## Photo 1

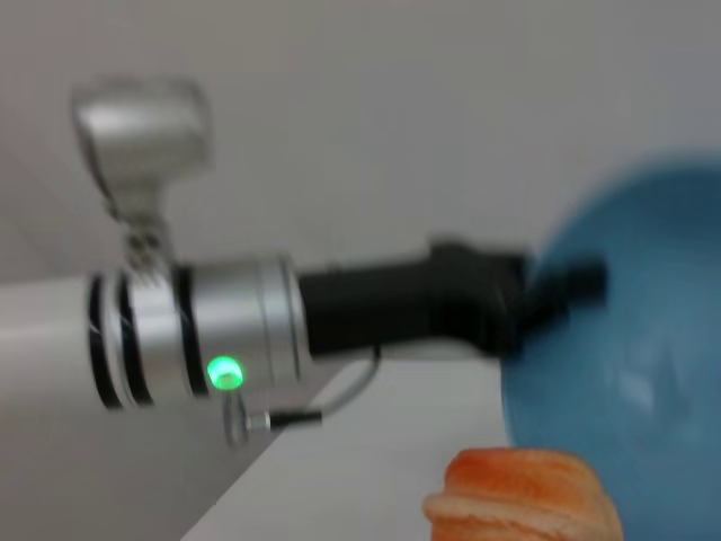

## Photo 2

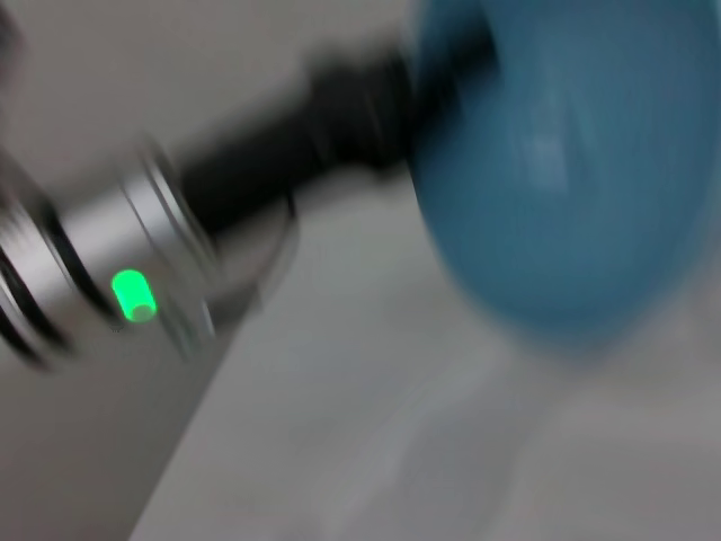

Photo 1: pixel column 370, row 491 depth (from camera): 614 mm
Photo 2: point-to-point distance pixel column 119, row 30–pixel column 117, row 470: 583 mm
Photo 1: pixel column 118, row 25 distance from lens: 615 mm
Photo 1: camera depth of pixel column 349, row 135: 563 mm
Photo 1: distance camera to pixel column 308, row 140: 582 mm
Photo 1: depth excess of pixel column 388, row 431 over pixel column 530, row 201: 153 mm
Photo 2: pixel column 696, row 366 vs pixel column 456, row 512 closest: pixel column 696, row 366
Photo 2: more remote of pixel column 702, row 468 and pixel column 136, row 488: pixel column 136, row 488
